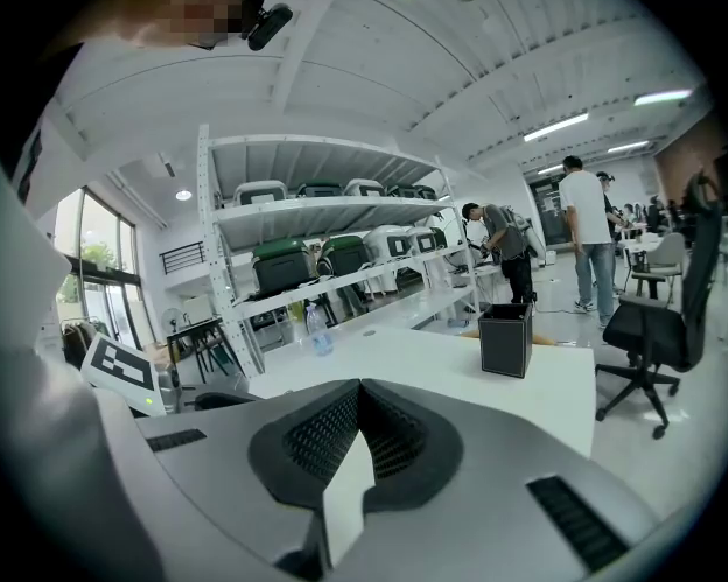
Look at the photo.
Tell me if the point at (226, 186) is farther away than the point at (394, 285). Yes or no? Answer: no
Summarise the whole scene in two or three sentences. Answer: A wide fisheye view shows a gripper in front of a white table in a bright room, with a dark open-topped container and a clear plastic bottle nearby. Behind the table, white metal shelving holds rows of bulky green, black and white cases. On the right, a few people are standing near desks, and there is a black office chair in the foreground.
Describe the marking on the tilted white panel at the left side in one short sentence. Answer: It has a blocky black-and-white pattern that looks like a fiducial marker.
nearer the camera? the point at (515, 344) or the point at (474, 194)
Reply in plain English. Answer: Looking at the point at (515, 344) and the point at (474, 194), what sits nearer the lens is the point at (515, 344).
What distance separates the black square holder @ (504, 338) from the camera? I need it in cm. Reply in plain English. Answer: Measured from the camera, the black square holder @ (504, 338) is 25.4 centimeters away.
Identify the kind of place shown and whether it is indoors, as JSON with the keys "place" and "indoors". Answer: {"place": "workshop or office space", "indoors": true}
